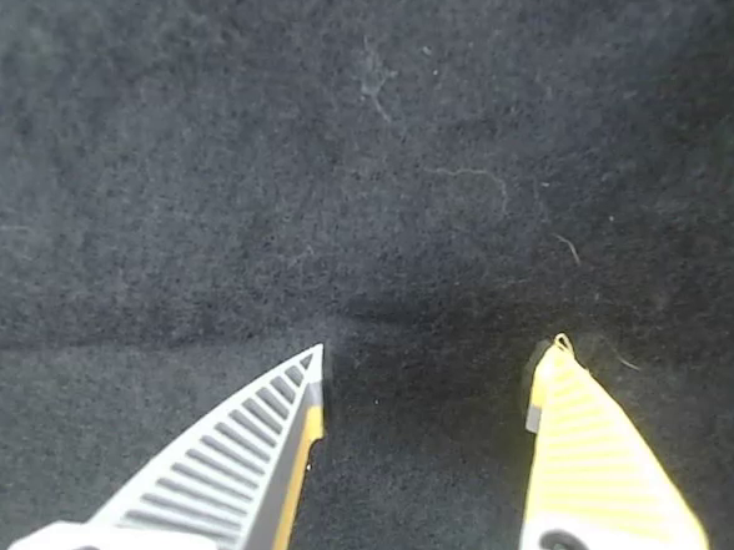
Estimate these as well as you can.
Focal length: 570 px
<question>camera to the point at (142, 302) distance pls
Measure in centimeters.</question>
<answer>The camera is 12.9 centimeters from the point at (142, 302).</answer>
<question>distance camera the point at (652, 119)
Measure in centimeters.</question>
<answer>Depth: 11.1 centimeters.</answer>
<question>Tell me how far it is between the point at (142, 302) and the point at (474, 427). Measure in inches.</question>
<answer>Straight line: 3.2 inches.</answer>
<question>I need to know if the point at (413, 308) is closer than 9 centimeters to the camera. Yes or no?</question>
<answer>no</answer>
